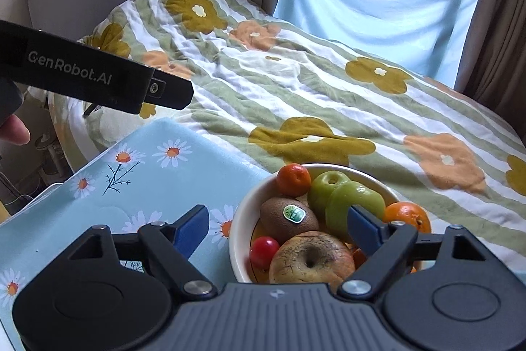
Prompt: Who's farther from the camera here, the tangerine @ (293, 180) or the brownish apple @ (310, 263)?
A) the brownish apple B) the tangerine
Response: B) the tangerine

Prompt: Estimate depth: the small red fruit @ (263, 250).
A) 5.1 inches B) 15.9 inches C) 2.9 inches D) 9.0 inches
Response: D) 9.0 inches

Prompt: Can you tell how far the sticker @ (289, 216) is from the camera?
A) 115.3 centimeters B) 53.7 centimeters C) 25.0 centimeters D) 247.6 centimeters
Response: C) 25.0 centimeters

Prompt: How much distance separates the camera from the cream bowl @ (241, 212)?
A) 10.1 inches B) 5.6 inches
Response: A) 10.1 inches

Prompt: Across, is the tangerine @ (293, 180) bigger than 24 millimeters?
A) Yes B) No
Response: A) Yes

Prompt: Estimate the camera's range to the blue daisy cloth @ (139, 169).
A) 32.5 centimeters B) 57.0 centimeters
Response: A) 32.5 centimeters

